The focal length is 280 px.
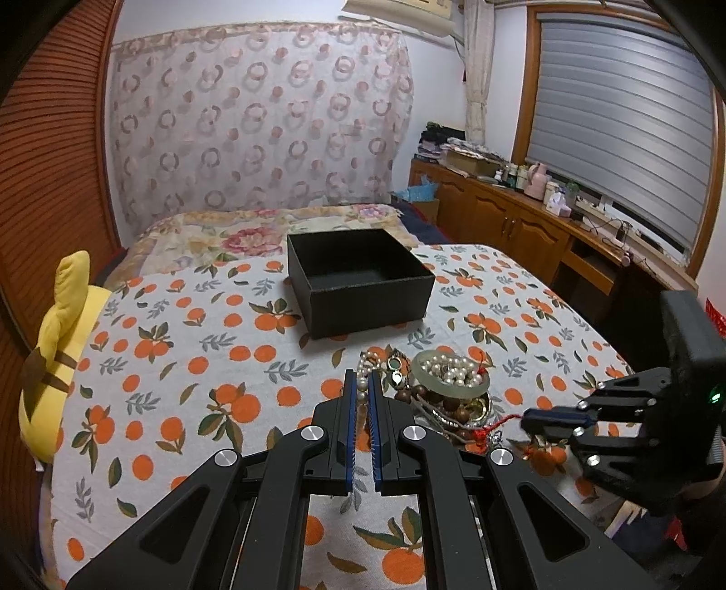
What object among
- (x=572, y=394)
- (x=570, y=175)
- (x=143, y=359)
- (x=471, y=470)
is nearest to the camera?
(x=471, y=470)

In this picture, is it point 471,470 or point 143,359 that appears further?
point 143,359

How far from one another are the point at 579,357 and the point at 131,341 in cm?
53.3

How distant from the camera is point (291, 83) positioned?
1.43 m

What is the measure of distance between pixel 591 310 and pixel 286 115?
230.5 centimetres

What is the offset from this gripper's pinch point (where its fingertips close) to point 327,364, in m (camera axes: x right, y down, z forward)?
(-0.031, 0.014, 0.111)

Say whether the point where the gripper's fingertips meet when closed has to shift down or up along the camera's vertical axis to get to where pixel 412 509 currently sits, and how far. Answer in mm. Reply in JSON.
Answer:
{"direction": "down", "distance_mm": 96}

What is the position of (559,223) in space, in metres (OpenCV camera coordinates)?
(0.978, -0.428, 1.089)

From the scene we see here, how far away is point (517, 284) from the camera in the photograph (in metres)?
0.41

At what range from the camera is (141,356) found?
0.689ft

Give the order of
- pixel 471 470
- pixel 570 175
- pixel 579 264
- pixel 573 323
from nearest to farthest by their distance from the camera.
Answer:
pixel 471 470, pixel 573 323, pixel 579 264, pixel 570 175

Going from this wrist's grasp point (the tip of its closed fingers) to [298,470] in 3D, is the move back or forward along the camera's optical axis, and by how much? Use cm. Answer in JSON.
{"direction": "back", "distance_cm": 6.7}

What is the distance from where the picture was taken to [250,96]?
4.557 feet

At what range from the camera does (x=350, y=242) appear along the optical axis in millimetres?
350

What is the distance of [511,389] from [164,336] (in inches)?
13.96

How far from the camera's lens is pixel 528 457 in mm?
176

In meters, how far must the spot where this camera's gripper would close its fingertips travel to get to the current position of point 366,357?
0.12

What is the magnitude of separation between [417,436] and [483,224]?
1777 mm

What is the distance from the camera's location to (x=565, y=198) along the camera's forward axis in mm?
1253

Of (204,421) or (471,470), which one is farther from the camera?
(204,421)

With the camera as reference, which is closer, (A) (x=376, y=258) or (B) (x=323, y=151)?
(A) (x=376, y=258)

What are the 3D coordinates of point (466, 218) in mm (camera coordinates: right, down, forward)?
(697, -610, 1712)

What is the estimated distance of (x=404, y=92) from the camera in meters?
1.71

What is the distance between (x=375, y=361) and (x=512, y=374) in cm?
14.2

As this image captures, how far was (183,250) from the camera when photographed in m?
0.91

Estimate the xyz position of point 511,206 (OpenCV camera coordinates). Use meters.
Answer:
(0.854, -0.589, 1.366)

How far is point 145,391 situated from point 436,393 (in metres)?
0.25
